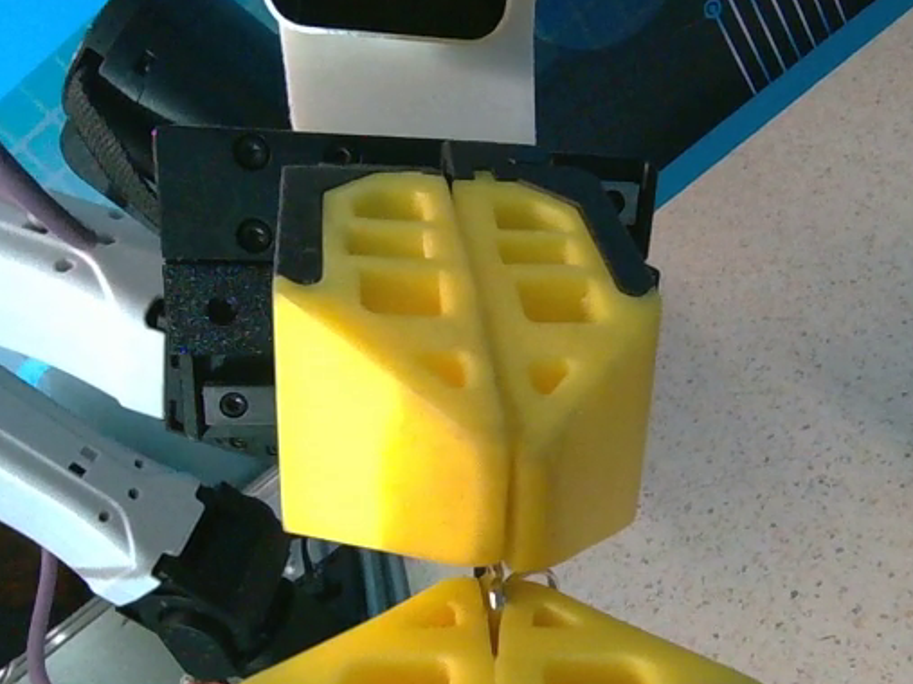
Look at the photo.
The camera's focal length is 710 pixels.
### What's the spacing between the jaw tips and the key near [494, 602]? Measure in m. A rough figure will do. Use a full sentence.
From the fingertips, the distance to the key near [494, 602] comes to 0.01 meters.

